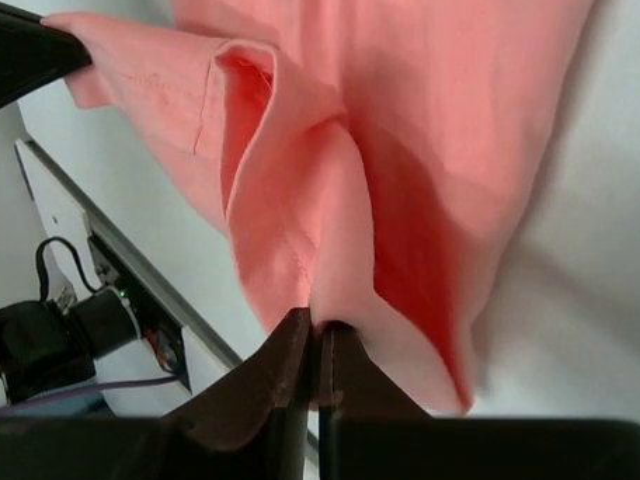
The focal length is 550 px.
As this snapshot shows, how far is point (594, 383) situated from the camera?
0.19m

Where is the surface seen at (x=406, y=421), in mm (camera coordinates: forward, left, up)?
(34, -5, -11)

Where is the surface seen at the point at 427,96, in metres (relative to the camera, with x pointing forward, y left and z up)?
(0.185, -0.036, 0.048)

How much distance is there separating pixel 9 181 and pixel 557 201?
792 millimetres

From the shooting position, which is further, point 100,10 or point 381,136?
point 100,10

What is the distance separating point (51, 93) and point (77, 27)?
1.093 feet

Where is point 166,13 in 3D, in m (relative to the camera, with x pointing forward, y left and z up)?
(0.310, 0.085, 0.125)

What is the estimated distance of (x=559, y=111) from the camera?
6.21 inches

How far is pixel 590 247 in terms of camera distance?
0.17 meters

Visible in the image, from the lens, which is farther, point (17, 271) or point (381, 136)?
point (17, 271)

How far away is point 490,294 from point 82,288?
2.228 feet

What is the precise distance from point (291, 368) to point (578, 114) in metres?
0.11

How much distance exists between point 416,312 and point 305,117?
8.9 centimetres

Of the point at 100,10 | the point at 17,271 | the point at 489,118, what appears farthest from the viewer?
the point at 17,271

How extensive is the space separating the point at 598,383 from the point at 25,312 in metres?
0.53

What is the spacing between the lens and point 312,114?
198mm

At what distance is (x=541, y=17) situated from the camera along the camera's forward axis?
0.15 meters

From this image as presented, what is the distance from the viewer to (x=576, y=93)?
152 millimetres

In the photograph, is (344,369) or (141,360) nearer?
(344,369)

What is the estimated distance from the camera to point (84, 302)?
1.890 feet

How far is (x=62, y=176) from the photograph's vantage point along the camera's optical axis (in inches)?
25.90

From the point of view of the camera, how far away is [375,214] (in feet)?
0.73

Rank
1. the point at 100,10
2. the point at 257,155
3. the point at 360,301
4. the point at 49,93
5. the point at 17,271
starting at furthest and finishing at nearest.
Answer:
the point at 17,271
the point at 49,93
the point at 100,10
the point at 257,155
the point at 360,301
